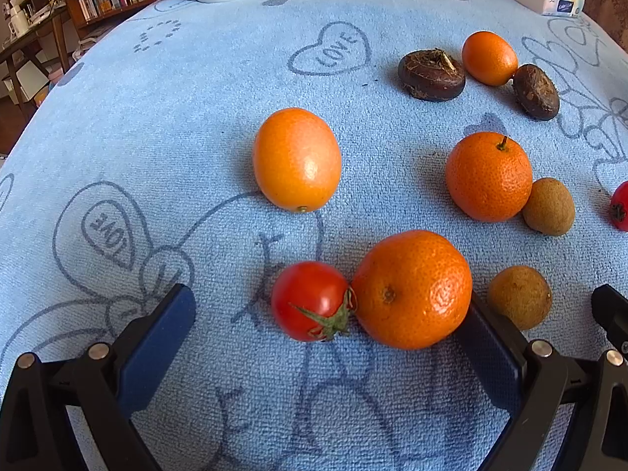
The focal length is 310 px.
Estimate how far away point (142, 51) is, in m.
0.226
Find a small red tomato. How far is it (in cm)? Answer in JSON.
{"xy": [312, 301], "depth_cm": 8.5}
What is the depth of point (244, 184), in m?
0.139
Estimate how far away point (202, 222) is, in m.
0.128
